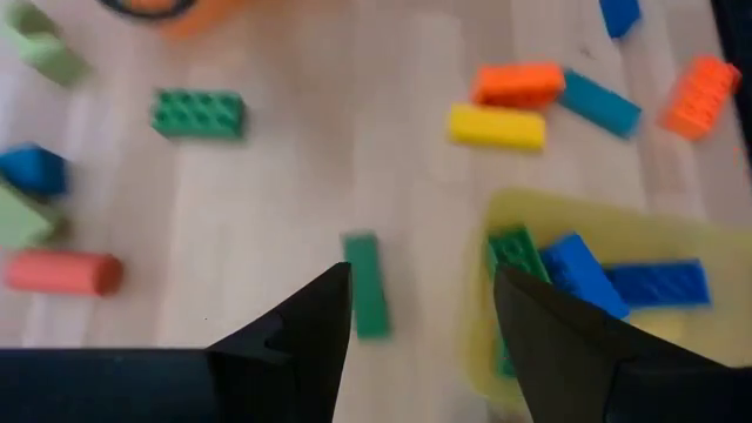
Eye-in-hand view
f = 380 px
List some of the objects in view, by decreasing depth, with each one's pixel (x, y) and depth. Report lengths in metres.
- teal block: [34, 35]; 0.311 m
- blue block: [602, 106]; 0.309 m
- orange toy brick: [697, 101]; 0.309 m
- yellow block: [468, 123]; 0.301 m
- yellow plastic bin: [613, 234]; 0.298 m
- green toy brick: [199, 114]; 0.292 m
- orange toy brick: [538, 85]; 0.292 m
- green toy brick: [361, 250]; 0.278 m
- blue block: [31, 168]; 0.270 m
- green rectangular block: [514, 247]; 0.269 m
- blue block: [677, 283]; 0.261 m
- green toy brick: [25, 222]; 0.257 m
- blue block: [571, 267]; 0.255 m
- orange round container: [38, 270]; 0.254 m

